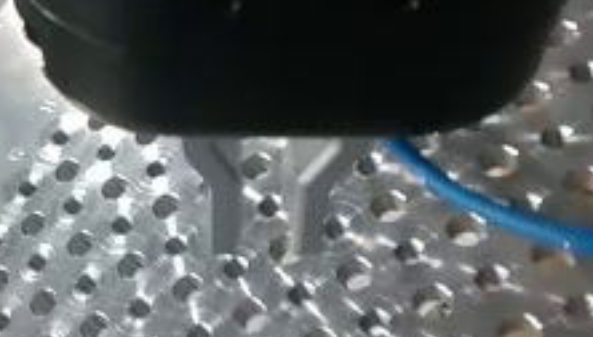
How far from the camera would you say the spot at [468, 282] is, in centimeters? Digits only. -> 19.5
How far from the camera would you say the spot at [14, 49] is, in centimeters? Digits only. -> 28.5
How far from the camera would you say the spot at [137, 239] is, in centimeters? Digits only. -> 22.7
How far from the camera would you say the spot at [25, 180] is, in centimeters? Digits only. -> 25.0
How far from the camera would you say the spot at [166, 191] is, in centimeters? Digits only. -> 23.3
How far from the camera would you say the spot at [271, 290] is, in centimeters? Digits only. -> 20.7
